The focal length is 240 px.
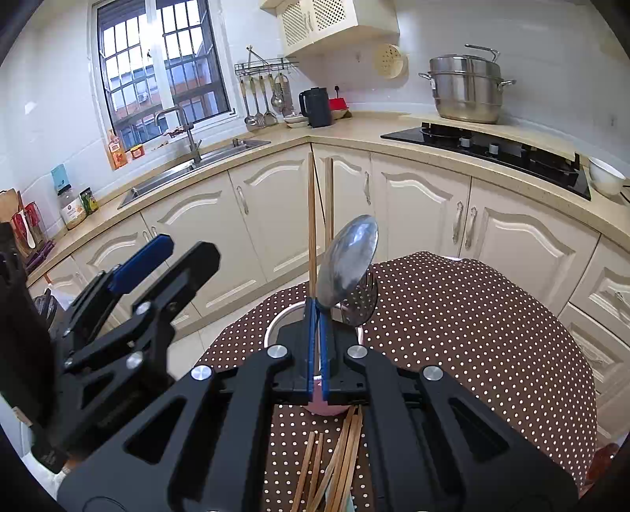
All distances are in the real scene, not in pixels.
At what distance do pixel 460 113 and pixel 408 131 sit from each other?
248 millimetres

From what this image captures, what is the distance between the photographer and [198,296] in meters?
1.112

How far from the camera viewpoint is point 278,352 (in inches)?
3.10

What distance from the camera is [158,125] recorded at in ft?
3.370

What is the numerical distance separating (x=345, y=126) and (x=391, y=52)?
551 millimetres

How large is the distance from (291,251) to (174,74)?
140.1 centimetres

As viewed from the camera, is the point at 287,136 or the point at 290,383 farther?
the point at 287,136

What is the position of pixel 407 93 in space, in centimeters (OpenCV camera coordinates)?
(51.3, -83.9, 111.3)

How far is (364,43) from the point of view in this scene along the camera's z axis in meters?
1.101

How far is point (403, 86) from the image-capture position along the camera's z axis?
1.105m

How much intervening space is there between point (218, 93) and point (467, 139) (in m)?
1.514

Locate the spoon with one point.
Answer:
[351,264]

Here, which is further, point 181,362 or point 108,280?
point 181,362

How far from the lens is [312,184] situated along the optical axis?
0.161 meters

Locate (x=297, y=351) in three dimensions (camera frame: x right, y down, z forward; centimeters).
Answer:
(-0.7, 4.0, 8.4)

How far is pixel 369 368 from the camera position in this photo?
0.071 meters

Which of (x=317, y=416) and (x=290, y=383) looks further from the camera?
(x=317, y=416)

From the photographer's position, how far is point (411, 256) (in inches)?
16.10
